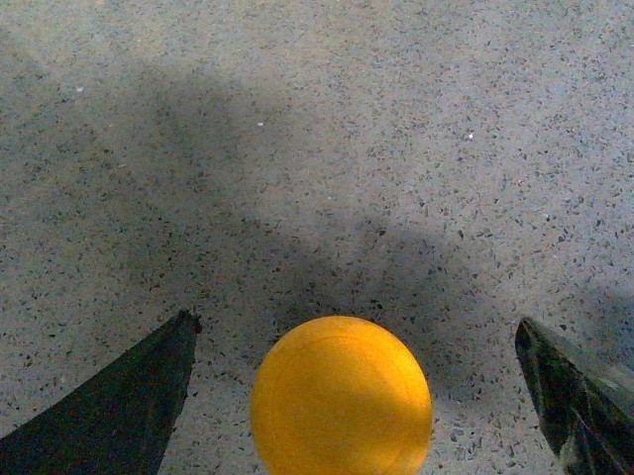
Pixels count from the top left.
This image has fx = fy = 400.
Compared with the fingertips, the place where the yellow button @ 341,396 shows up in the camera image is lower.
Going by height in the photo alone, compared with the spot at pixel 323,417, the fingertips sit higher.
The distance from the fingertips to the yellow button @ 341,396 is 1.1 inches.
